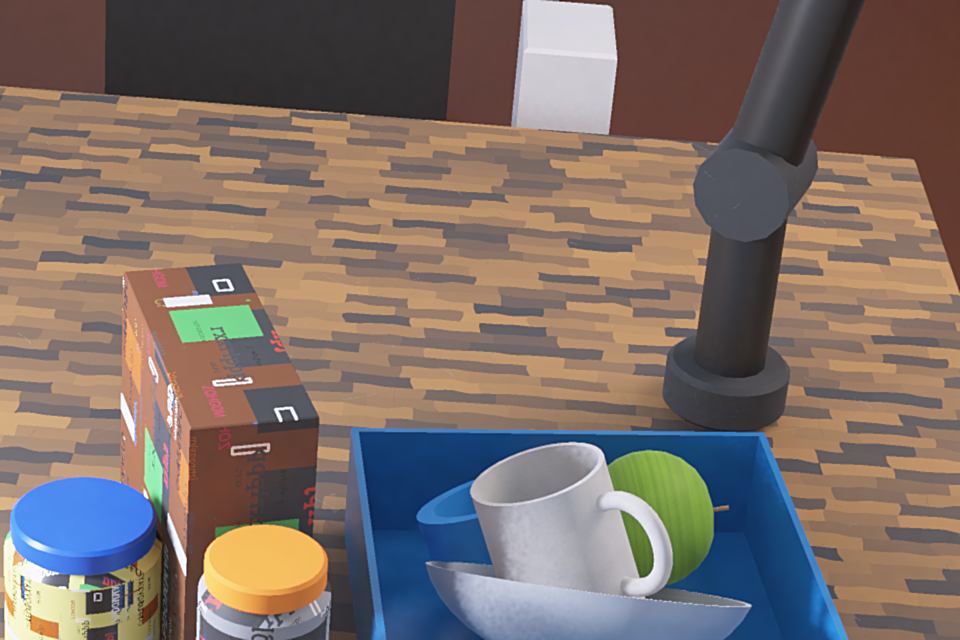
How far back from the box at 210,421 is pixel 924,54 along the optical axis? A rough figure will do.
3.1 m.
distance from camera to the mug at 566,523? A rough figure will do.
1.4 m.
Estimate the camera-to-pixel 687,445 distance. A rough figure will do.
1.6 m.
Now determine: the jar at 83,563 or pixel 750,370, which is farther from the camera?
Pixel 750,370.
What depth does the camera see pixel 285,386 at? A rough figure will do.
1.3 m.
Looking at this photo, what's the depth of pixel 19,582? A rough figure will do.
1.3 m.
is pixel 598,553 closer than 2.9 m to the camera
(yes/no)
Yes.
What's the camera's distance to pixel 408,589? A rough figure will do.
1.5 m.
